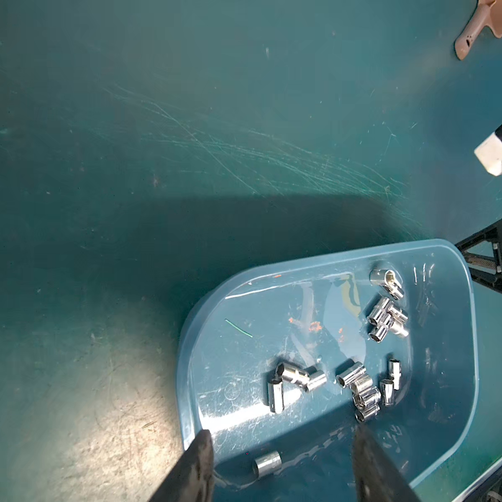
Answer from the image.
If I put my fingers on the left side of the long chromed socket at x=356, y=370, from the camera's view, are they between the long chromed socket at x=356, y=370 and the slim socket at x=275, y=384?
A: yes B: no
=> A: yes
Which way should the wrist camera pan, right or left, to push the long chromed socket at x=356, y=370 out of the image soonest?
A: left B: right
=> A: left
